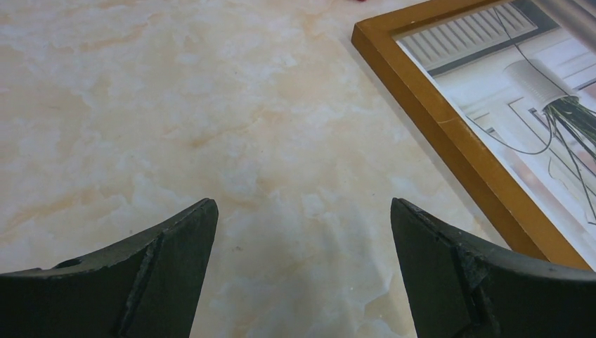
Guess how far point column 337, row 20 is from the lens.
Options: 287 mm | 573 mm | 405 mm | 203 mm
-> 287 mm
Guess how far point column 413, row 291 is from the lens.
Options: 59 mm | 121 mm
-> 121 mm
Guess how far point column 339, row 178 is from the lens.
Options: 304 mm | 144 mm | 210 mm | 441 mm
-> 210 mm
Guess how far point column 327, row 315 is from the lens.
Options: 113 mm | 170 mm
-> 170 mm
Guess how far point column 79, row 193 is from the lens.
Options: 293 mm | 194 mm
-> 194 mm
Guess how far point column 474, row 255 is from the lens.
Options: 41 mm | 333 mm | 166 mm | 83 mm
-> 83 mm
